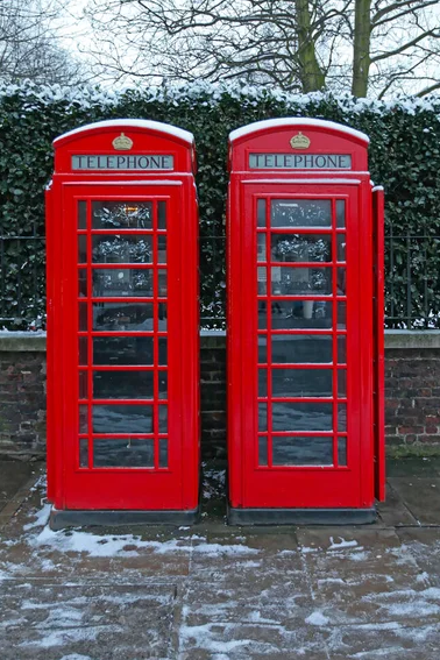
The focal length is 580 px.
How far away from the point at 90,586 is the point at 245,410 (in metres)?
1.51

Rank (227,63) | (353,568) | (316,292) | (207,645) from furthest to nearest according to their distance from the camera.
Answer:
(227,63) > (316,292) > (353,568) > (207,645)

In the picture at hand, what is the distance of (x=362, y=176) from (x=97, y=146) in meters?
1.82

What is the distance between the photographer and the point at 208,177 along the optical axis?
217 inches

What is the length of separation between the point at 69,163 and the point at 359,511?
314 centimetres

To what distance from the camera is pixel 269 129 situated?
397 cm

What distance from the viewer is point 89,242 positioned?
3990 mm

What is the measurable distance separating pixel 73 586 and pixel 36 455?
2.52 meters

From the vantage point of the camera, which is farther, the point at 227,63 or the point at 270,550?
the point at 227,63

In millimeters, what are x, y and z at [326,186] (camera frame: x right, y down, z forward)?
(727, -976, 3980)

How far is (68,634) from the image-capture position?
2796mm

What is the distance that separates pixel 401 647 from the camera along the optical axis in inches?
106

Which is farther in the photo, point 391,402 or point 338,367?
point 391,402

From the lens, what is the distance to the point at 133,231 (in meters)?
3.97

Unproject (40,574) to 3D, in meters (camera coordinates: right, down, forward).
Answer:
(-1.05, 1.43, 3.40)

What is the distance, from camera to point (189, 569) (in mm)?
3444

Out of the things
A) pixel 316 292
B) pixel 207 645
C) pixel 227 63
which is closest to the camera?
pixel 207 645

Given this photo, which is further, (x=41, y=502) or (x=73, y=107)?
(x=73, y=107)

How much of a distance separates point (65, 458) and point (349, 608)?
2.13 meters

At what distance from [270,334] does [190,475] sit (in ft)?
3.72

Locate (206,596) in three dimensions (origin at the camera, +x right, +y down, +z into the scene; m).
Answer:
(-0.07, 1.44, 3.13)

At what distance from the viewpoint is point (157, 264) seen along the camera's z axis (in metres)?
4.00

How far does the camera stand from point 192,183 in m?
4.06
